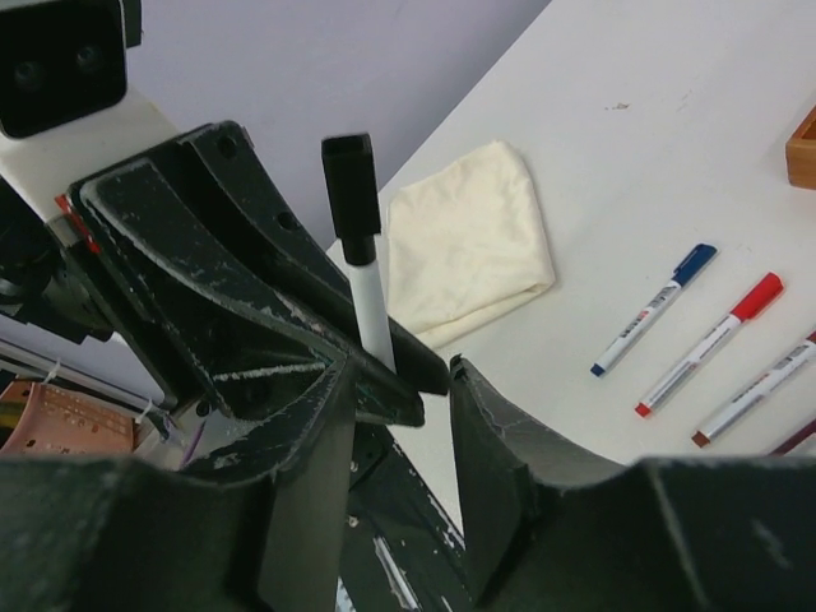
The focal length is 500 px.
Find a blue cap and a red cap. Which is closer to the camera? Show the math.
Blue cap: pixel (701, 254), depth ≈ 39.8 cm
Red cap: pixel (769, 287), depth ≈ 35.4 cm
Comparison: 35.4 < 39.8
Answer: red cap
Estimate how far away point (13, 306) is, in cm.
24.1
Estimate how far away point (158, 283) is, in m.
0.159
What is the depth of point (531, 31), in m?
0.729
